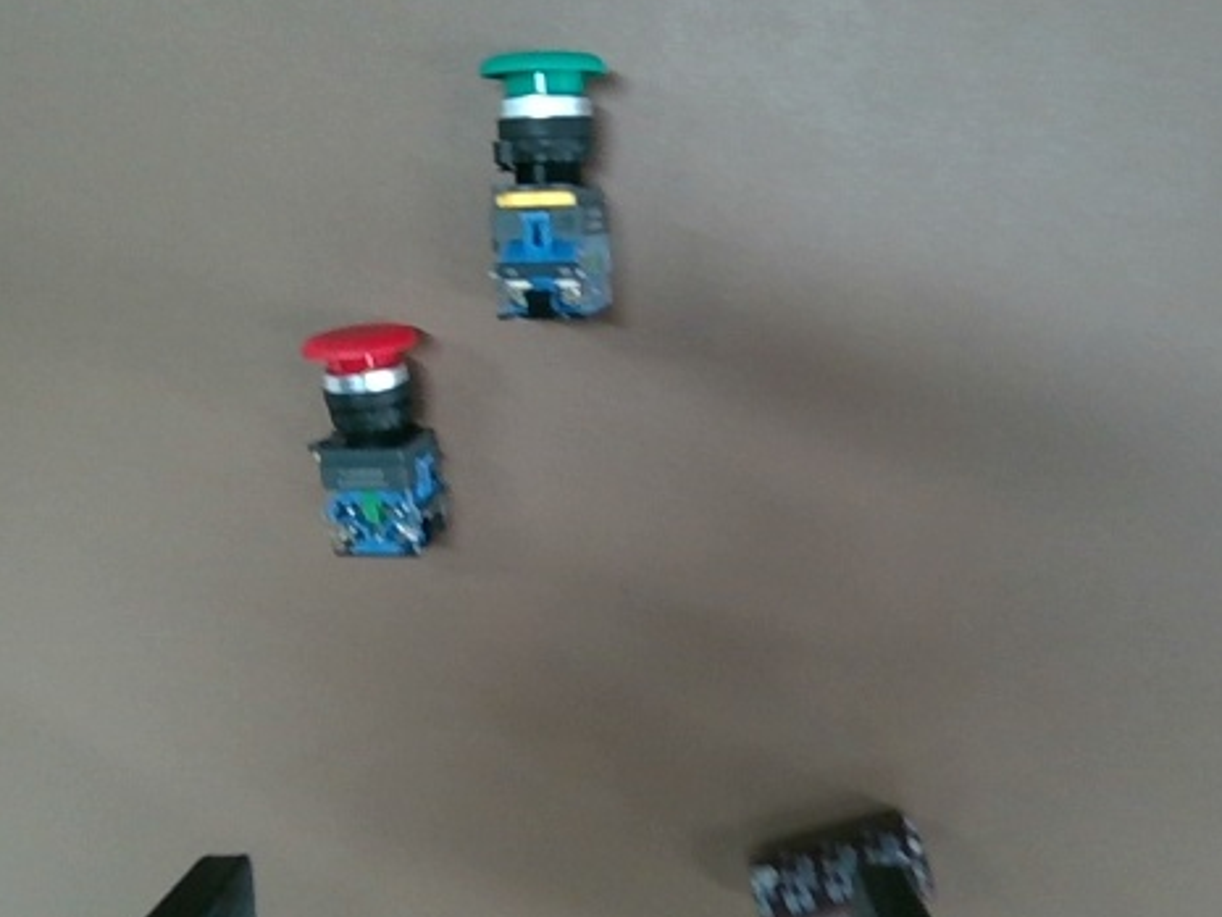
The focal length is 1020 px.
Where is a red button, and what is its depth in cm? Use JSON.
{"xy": [369, 345], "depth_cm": 33.5}
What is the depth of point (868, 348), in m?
0.332
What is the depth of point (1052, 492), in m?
0.335
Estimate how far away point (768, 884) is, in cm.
37.8
